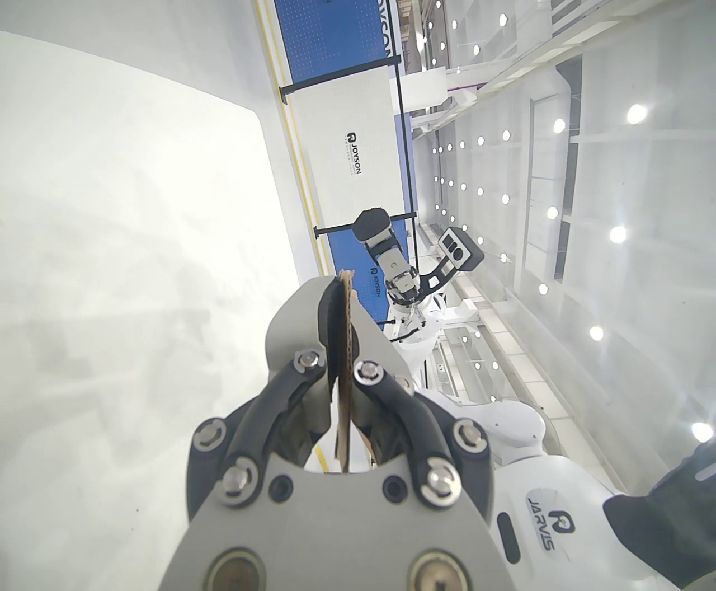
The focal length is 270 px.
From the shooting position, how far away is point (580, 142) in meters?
3.472

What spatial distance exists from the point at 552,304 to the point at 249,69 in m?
5.328

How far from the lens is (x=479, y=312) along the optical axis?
602.4 centimetres

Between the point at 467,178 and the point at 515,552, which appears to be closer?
the point at 515,552

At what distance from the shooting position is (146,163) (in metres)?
0.297

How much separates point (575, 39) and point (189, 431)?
505.9 centimetres

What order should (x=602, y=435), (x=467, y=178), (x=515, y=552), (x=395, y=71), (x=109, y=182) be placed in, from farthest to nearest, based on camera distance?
(x=467, y=178), (x=602, y=435), (x=395, y=71), (x=515, y=552), (x=109, y=182)

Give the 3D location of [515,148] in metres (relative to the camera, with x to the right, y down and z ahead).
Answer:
(3.162, -2.770, 4.698)

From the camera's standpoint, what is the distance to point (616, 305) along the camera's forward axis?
3.250 meters

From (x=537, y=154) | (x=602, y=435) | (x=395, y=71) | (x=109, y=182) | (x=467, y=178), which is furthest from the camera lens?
(x=467, y=178)

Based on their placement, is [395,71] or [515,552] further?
[395,71]

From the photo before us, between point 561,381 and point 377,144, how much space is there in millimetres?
4691

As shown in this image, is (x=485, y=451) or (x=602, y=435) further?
(x=602, y=435)

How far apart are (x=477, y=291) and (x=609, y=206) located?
134.49 inches

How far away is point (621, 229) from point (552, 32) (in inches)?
104.42

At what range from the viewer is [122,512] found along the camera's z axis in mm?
226

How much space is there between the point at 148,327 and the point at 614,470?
18.105 ft

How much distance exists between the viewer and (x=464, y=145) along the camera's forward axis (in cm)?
582.2

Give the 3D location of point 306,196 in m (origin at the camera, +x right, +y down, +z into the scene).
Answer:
(-0.405, -1.173, 3.014)

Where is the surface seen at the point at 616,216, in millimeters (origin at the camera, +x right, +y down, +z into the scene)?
(3430, -1052, 3106)

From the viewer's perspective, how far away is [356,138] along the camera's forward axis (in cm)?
267.1

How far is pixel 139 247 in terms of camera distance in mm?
281

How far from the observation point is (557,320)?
14.356 ft
